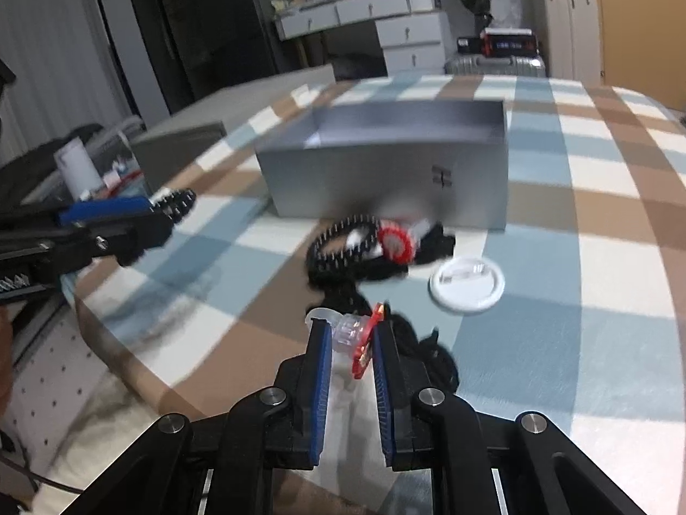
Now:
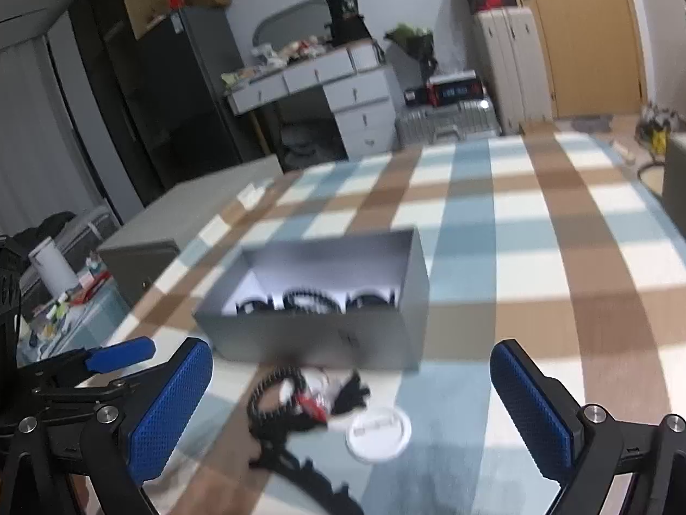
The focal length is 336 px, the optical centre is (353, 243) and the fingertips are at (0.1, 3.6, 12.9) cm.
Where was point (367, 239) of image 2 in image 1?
[452, 105]
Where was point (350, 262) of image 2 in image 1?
[432, 126]
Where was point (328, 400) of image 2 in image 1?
[416, 235]
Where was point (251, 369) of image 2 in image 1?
[309, 225]
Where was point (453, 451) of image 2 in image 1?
[549, 305]
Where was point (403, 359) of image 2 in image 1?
[488, 218]
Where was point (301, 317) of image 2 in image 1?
[387, 148]
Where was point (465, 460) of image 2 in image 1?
[563, 315]
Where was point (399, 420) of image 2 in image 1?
[490, 270]
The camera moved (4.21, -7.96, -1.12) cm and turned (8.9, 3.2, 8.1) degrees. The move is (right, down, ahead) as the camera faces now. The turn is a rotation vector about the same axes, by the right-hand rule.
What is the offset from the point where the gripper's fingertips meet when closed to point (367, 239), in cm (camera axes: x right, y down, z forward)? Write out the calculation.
Match in image 1: (452, 105)
Lens distortion: too large to triangulate
Depth ≈ 28.5 cm
Right of the camera = (x - centre x) · depth / focal length = (367 - 353) · 28.5 / 336 = 1.2 cm
Down from the camera = (y - centre y) · depth / focal length = (239 - 243) · 28.5 / 336 = -0.3 cm
From the fingertips = (right, down, depth) - fingertips = (1.2, -0.3, 28.5) - (0.1, 3.6, 12.9) = (1.1, -3.9, 15.6) cm
Between the fingers? no
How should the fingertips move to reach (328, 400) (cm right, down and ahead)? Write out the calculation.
Match in image 1: (416, 235)
Lens distortion: too large to triangulate
Depth ≈ 22.1 cm
Right of the camera ≈ -1.7 cm
Down from the camera ≈ 11.2 cm
From the fingertips = (right, down, depth) - fingertips = (-1.7, 11.2, 22.1) - (0.1, 3.6, 12.9) = (-1.8, 7.6, 9.2) cm
Between the fingers? no
